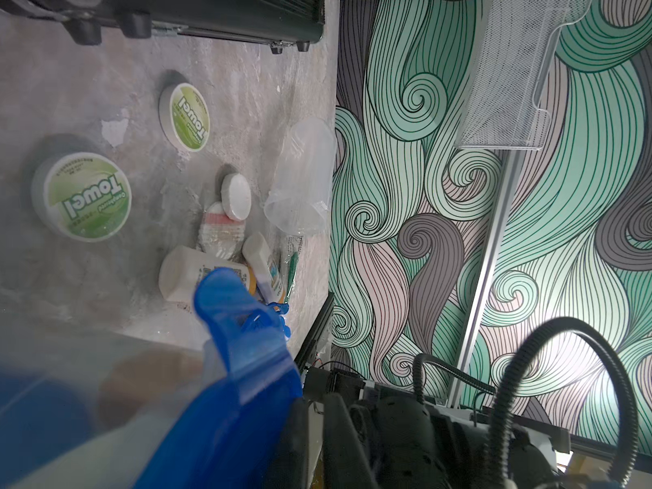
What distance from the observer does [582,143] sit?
0.633 m

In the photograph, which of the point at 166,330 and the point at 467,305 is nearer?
the point at 166,330

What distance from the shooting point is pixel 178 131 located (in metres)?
0.195

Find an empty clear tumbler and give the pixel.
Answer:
(300, 177)

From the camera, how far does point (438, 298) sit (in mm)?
809

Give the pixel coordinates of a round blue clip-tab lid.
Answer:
(232, 322)

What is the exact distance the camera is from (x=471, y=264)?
761mm

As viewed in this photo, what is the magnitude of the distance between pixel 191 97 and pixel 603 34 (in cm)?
79.3

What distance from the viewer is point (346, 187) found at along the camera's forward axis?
775 mm

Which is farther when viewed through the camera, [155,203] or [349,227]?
[349,227]

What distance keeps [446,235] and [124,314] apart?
0.739 m

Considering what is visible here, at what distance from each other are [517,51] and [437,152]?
221 millimetres

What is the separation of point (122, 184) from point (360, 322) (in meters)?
0.810

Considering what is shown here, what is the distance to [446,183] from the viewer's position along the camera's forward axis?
715 millimetres

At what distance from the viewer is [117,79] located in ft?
0.519

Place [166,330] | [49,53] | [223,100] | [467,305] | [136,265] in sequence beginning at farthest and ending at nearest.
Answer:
[467,305], [223,100], [166,330], [136,265], [49,53]

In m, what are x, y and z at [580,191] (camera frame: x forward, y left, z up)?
(0.659, -0.581, 0.114)

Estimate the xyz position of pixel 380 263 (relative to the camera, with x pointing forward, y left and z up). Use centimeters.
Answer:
(81.5, -15.8, -5.2)

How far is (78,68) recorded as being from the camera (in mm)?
139
